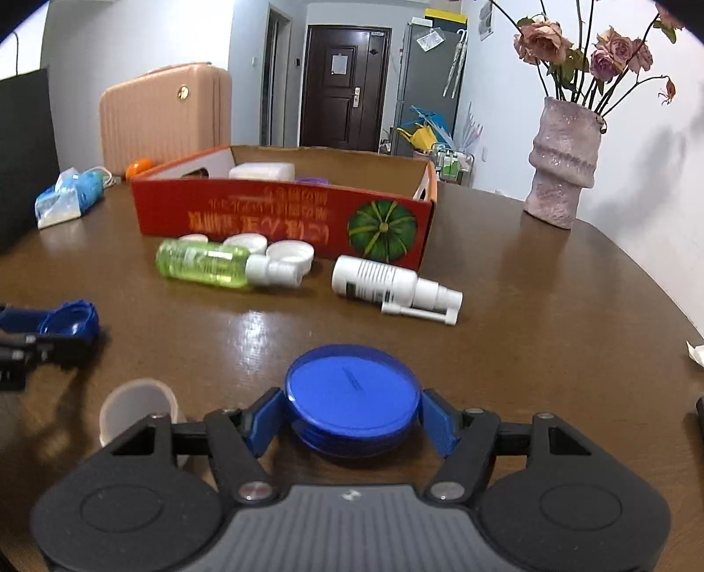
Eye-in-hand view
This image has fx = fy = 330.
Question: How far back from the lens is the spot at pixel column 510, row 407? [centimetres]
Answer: That's 17.7 cm.

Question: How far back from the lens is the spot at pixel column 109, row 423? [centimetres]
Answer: That's 11.6 cm.

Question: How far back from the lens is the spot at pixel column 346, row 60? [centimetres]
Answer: That's 353.0 cm.

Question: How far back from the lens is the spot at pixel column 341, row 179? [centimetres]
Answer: That's 45.7 cm.

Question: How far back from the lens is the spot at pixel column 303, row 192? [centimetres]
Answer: That's 26.0 cm.

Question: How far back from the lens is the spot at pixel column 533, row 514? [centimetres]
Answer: That's 4.5 cm.

